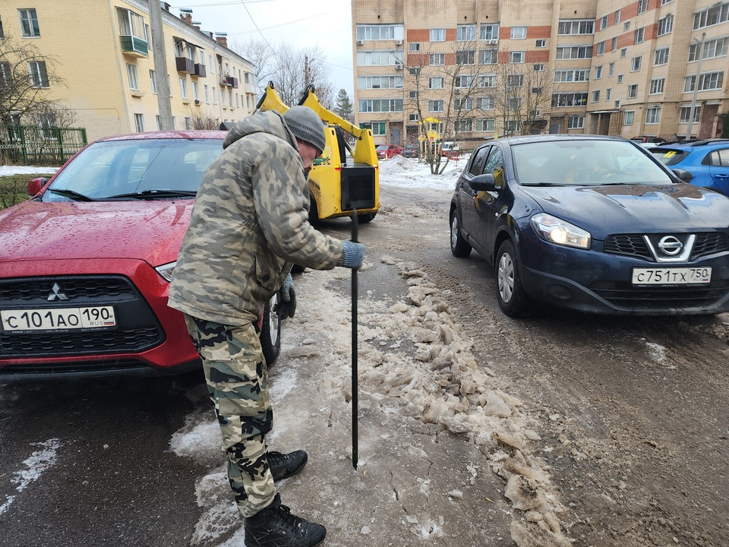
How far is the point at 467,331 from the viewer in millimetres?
4219

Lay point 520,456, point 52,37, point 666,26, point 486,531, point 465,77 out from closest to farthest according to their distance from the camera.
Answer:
1. point 486,531
2. point 520,456
3. point 52,37
4. point 666,26
5. point 465,77

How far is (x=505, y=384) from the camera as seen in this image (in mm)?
3279

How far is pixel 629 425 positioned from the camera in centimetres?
279

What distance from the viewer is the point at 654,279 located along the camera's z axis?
3.55 m

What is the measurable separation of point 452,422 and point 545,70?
6087cm

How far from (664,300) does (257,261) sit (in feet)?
10.6

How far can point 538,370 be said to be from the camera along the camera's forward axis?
11.4ft

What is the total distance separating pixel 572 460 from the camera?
249 cm

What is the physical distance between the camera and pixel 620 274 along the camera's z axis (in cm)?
358

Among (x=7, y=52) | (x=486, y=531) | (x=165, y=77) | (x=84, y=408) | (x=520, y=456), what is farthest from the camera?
(x=7, y=52)

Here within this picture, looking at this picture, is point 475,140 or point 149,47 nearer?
point 149,47

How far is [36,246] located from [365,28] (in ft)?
195

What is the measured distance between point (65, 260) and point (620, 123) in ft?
187

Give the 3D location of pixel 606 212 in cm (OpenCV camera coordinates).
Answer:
(194, -49, 385)

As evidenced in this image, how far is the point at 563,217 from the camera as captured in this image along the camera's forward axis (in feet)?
12.8

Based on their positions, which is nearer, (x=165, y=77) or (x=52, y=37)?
(x=165, y=77)

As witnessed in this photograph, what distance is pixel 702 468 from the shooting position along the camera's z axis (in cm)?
243

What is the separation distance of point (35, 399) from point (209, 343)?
2.16 m

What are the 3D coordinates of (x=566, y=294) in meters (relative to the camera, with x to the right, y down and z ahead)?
(1.59, 0.16, 3.78)

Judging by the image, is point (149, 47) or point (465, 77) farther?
point (465, 77)

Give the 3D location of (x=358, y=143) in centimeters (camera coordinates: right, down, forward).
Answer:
(-13, -264, 974)

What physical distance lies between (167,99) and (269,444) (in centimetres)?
1212
